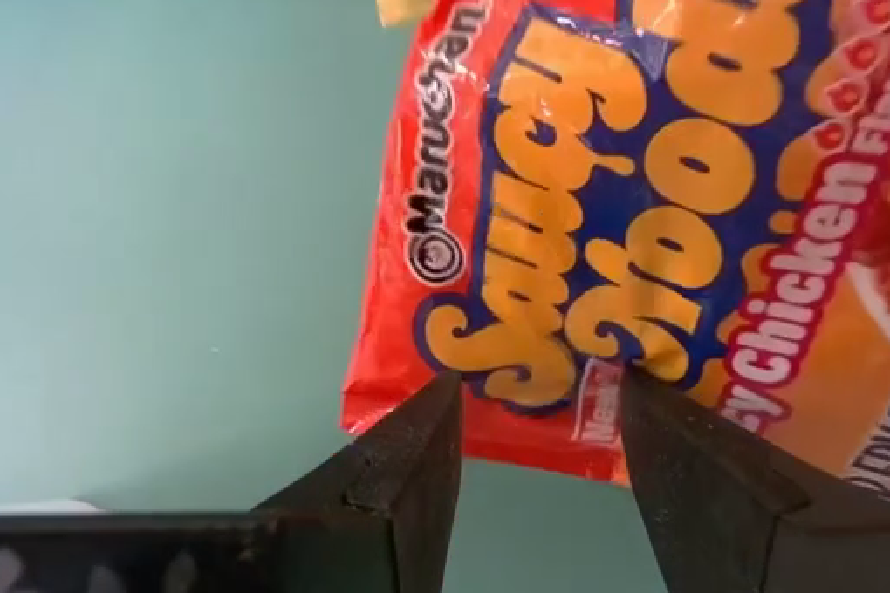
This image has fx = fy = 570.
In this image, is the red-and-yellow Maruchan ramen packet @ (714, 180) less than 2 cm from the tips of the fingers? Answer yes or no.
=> no
